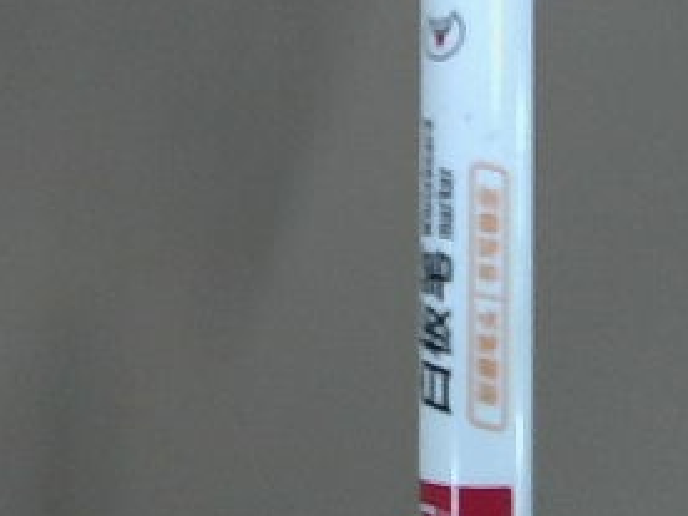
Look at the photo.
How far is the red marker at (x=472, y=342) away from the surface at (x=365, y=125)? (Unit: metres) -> 0.15 metres or so.
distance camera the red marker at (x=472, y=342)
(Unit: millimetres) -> Close to 134 millimetres.
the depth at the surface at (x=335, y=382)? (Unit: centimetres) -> The depth is 28 centimetres.
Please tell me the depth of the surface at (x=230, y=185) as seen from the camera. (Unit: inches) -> Maybe 11 inches.
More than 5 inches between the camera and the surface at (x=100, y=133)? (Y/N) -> Y
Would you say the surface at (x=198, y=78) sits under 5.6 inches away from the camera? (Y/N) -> N
